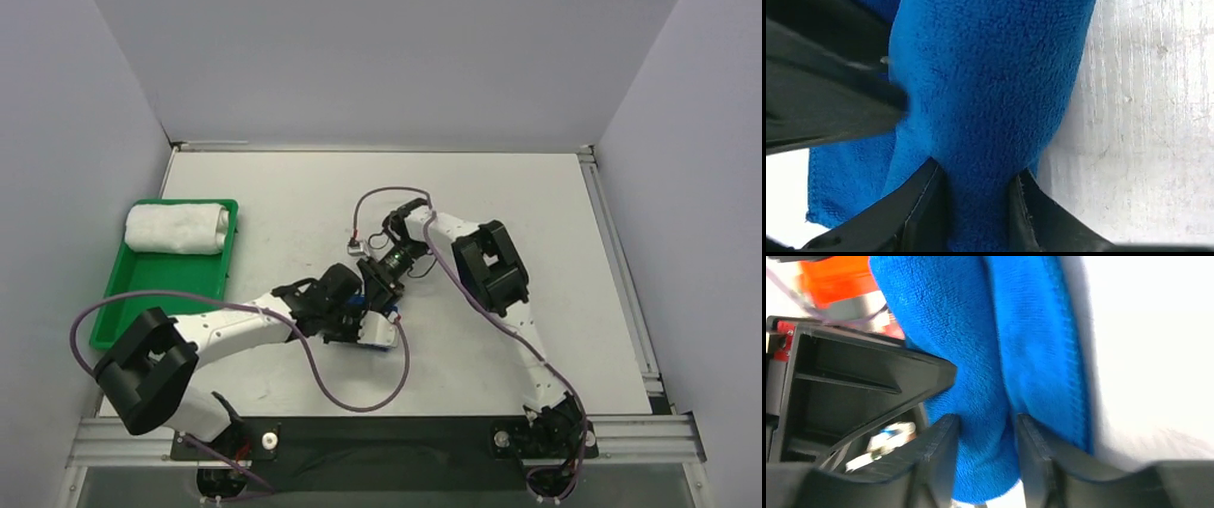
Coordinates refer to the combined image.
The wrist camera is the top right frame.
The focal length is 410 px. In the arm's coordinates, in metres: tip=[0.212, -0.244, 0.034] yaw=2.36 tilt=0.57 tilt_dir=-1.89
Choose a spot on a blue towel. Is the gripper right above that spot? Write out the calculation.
Blue towel: pixel (994, 30)
Spot straight below the gripper: (978, 165)
Gap right in the picture ~ 0.012 m
Gap up in the picture ~ 0.052 m
Picture right, in the arm's axes = (cos(yaw), sin(yaw)) = (cos(2.36), sin(2.36)) = (-0.710, 0.704)
Picture up, in the arm's axes = (-sin(yaw), cos(yaw)) = (-0.704, -0.710)
Move = gap right * picture right + gap up * picture up = 0.012 * (-0.710, 0.704) + 0.052 * (-0.704, -0.710) = (-0.045, -0.028) m
Goal = tip + move = (0.212, -0.244) + (-0.045, -0.028) = (0.167, -0.272) m
Length of the move = sqrt((-0.045)**2 + (-0.028)**2) = 0.053 m
Lined up (within 0.02 m)? 0.053 >= 0.02, so no
